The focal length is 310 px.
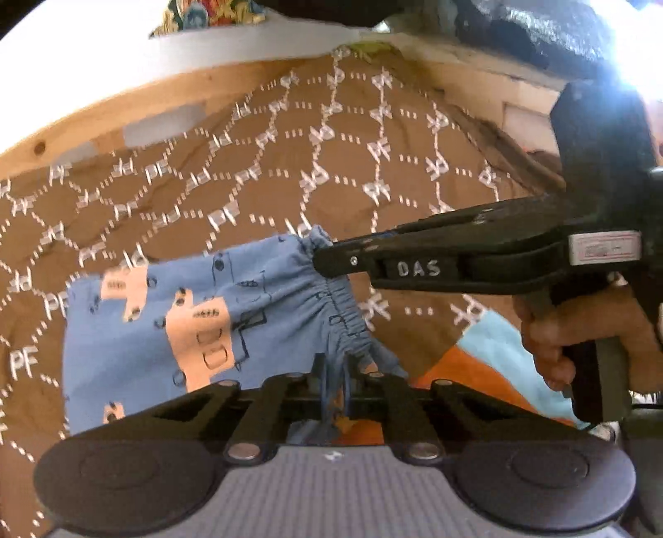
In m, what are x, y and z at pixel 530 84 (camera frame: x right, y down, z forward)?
(0.330, -0.340, 0.355)

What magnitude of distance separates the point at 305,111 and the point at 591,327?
0.400 metres

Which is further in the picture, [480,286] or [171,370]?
[171,370]

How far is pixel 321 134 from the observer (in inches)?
13.13

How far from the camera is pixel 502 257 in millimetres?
86

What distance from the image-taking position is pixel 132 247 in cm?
25.1

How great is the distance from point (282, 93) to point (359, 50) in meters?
0.152

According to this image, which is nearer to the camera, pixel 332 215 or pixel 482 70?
pixel 332 215

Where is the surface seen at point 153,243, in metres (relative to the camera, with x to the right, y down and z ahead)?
(-0.168, -0.040, 0.248)

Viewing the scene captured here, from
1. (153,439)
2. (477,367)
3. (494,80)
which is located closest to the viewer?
(153,439)

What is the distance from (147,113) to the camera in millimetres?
335

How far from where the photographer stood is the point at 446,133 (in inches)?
13.74

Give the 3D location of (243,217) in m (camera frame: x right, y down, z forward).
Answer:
(-0.085, -0.063, 0.273)

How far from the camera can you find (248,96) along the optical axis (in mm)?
411

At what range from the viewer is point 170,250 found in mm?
244

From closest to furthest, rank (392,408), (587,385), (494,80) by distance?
(392,408)
(587,385)
(494,80)

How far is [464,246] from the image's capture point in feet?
0.299

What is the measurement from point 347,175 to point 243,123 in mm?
196

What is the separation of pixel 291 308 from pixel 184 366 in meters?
0.076

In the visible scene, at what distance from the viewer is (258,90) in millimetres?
419

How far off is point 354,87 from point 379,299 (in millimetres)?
325

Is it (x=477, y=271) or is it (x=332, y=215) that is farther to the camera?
(x=332, y=215)

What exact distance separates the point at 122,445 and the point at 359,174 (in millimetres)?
315
